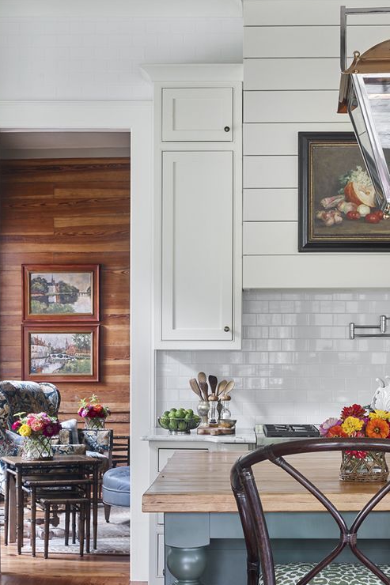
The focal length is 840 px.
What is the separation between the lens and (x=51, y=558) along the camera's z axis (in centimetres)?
538

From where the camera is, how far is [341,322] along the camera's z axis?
15.8 feet

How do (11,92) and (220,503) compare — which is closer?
(220,503)

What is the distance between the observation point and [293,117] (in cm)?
452

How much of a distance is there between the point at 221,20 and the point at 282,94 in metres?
0.74

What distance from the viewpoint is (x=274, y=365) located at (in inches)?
190

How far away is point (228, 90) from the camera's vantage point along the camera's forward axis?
183 inches

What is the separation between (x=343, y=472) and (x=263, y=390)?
8.77ft

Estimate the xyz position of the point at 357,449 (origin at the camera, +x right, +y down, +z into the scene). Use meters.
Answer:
(0.34, 0.33, 1.75)

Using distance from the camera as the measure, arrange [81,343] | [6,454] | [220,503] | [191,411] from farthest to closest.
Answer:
[81,343] → [6,454] → [191,411] → [220,503]

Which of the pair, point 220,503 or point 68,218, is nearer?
point 220,503

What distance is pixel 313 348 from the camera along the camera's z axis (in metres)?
4.82

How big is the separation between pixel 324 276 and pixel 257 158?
72cm

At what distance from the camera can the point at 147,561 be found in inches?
187

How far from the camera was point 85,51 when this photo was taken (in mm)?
4979

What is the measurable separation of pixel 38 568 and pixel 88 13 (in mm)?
3329

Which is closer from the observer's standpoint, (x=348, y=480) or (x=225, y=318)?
(x=348, y=480)

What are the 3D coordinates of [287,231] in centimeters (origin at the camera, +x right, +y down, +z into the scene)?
(49, -33, 450)

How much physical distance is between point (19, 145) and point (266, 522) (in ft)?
20.9

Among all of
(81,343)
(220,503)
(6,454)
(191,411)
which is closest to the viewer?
(220,503)

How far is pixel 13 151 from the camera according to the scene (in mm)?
7896

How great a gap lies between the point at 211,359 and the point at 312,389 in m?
0.60

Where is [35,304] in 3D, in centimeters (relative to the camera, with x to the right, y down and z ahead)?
(-150, 12, 790)
